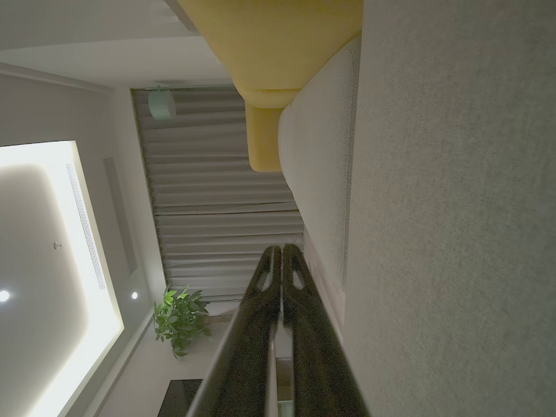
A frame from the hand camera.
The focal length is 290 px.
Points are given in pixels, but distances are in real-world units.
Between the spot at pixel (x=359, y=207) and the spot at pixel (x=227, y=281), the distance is 411.6 cm.
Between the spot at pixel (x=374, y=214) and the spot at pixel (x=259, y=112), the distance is 264.9 cm.
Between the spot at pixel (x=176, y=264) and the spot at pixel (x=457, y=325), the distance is 434.2 cm.
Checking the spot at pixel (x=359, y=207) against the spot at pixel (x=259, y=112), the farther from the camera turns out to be the spot at pixel (x=259, y=112).
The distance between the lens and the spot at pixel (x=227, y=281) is 422.3 cm.
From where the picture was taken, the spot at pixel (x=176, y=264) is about 413.2 cm away.
